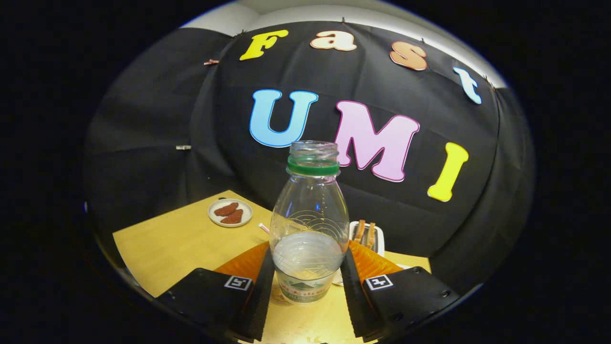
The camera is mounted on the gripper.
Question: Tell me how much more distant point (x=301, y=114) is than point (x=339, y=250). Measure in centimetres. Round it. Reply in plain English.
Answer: About 52 centimeters.

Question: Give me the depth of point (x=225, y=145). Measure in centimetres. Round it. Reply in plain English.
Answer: Estimated at 80 centimeters.

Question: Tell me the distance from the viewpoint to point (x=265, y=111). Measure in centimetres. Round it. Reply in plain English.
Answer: Estimated at 66 centimeters.

